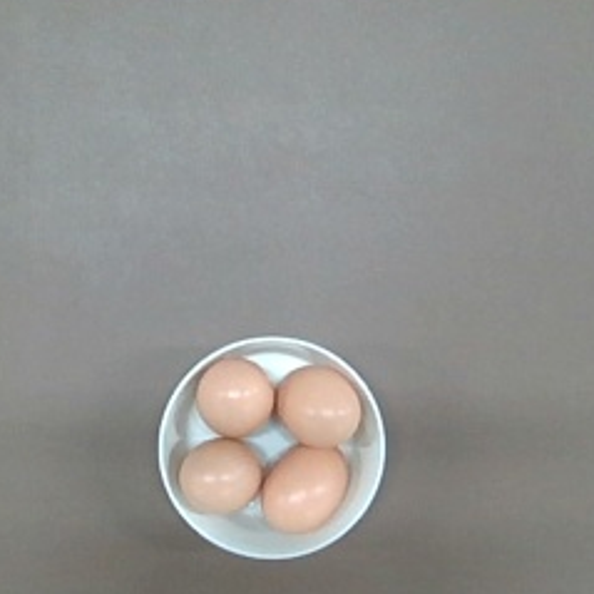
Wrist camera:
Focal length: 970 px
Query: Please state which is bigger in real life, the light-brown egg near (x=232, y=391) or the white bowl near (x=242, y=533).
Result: The white bowl.
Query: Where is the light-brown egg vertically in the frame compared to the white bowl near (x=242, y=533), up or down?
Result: Up.
